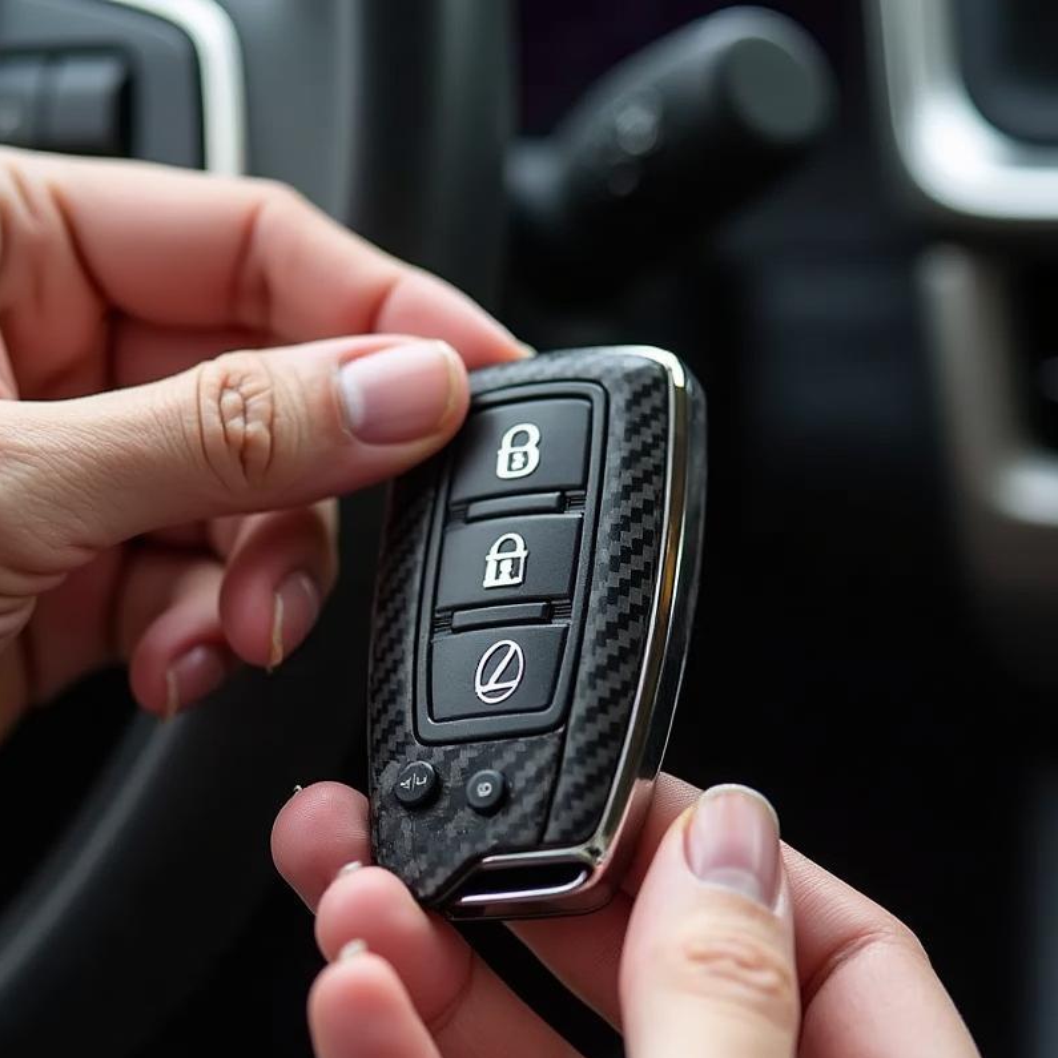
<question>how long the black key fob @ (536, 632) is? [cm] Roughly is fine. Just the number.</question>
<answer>8</answer>
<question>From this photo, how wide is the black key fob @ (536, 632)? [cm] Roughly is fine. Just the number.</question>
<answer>4</answer>
